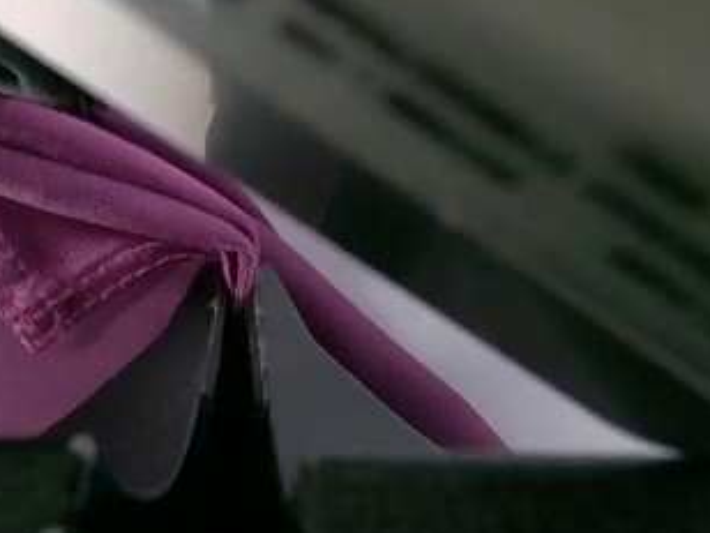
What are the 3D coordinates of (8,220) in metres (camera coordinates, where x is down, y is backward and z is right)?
(-0.007, -0.141, -0.056)

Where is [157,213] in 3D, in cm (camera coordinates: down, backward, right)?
(-0.8, -13.5, -3.0)

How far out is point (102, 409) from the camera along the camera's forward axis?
8.1cm

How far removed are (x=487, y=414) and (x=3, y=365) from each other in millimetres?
83

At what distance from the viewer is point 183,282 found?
0.14 meters

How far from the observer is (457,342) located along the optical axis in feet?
0.55

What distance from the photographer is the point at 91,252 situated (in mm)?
140

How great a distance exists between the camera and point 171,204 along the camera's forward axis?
0.447 ft

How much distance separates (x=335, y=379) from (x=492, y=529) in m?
0.06

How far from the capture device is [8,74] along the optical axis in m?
0.13

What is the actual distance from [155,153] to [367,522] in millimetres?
111

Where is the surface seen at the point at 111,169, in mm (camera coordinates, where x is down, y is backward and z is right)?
(-15, -134, -37)

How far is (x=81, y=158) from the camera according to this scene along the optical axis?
0.439 feet

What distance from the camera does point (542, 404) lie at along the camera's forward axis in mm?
165

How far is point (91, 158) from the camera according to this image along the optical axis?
0.439ft
